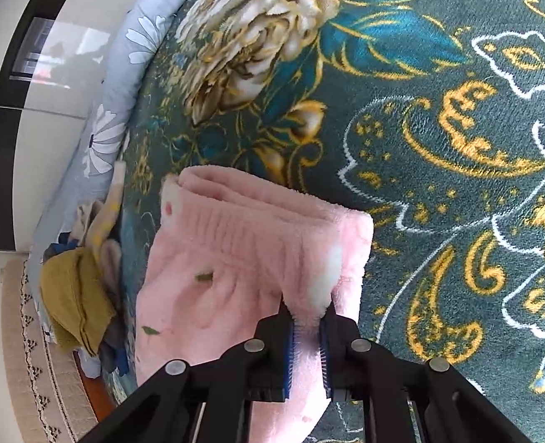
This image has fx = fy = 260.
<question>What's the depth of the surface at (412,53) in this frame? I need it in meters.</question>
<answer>about 0.113 metres</answer>
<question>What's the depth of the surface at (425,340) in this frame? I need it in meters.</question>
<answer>about 0.106 metres</answer>
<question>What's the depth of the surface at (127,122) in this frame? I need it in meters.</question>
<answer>about 0.503 metres</answer>
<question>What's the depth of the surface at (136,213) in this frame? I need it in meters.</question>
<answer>about 0.402 metres</answer>
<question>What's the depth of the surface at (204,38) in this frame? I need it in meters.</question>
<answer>about 0.301 metres</answer>
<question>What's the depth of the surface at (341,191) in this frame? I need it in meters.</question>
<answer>about 0.143 metres</answer>
